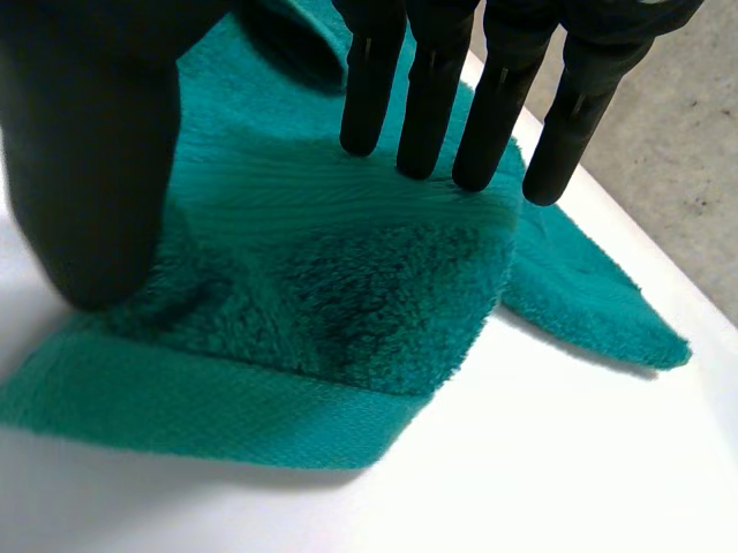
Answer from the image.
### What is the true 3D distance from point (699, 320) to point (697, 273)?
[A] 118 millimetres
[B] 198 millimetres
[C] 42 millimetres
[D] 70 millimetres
[B] 198 millimetres

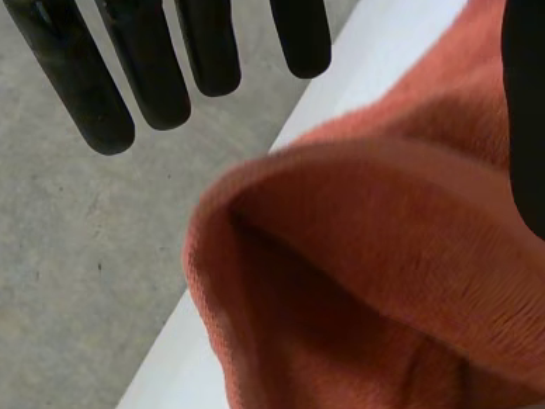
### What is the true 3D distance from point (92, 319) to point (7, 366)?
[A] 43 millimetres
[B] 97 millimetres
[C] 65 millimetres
[B] 97 millimetres

